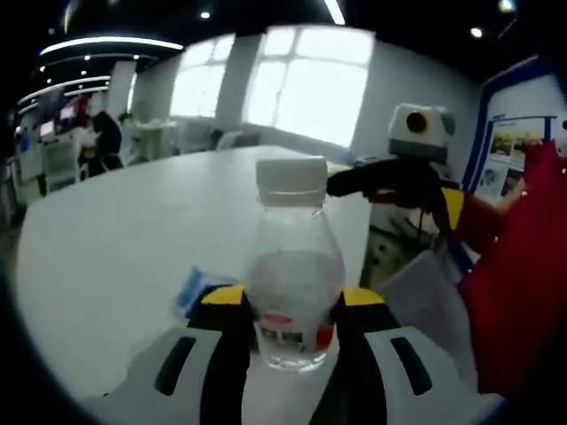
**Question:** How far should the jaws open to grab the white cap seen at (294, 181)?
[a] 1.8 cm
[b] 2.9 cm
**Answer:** a

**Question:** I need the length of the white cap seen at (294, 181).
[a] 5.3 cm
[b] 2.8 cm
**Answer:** b

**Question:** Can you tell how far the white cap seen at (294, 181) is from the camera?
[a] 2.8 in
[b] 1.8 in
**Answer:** a

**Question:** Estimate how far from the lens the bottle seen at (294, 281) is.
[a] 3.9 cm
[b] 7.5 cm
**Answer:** b

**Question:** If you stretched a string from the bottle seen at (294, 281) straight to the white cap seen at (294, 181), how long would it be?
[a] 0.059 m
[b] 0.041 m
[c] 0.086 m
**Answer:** b

